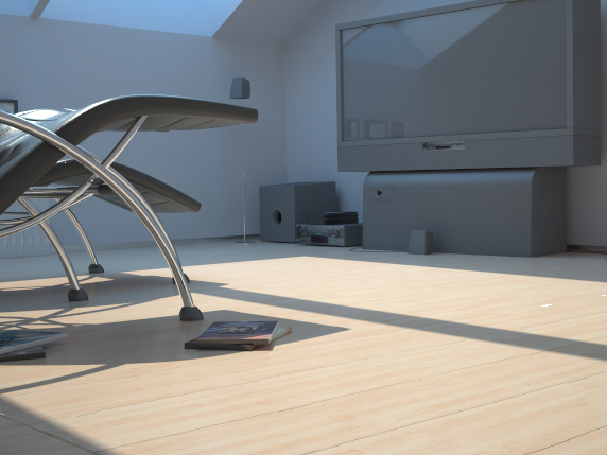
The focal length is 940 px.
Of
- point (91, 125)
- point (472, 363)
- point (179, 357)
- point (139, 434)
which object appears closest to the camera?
point (139, 434)

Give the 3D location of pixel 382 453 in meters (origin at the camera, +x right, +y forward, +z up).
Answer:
(0.13, 1.49, -0.36)

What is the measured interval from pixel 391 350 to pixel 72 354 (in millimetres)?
814

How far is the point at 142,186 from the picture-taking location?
13.3 ft

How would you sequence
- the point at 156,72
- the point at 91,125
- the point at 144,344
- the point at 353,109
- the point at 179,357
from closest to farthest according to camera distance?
1. the point at 179,357
2. the point at 144,344
3. the point at 91,125
4. the point at 353,109
5. the point at 156,72

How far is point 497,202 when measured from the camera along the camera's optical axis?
5231 mm

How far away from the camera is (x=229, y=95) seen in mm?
7001

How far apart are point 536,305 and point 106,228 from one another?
385 centimetres

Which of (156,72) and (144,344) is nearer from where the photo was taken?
(144,344)

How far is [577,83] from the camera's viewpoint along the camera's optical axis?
4945 mm

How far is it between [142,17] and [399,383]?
16.7ft

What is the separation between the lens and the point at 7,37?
5896mm

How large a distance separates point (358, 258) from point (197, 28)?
2498 millimetres

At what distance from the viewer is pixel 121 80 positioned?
641 centimetres

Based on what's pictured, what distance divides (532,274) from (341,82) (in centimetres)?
232

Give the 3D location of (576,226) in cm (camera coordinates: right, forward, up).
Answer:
(158, 540, 1)

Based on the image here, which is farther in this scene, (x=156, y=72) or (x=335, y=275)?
(x=156, y=72)

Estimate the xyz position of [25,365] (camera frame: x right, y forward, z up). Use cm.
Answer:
(-67, 230, -33)

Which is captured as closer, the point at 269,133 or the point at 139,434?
the point at 139,434

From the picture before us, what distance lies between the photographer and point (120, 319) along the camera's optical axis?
9.98 ft

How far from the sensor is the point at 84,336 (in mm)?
2716

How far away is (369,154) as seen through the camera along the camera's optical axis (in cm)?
591

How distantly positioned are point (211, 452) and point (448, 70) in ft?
14.0
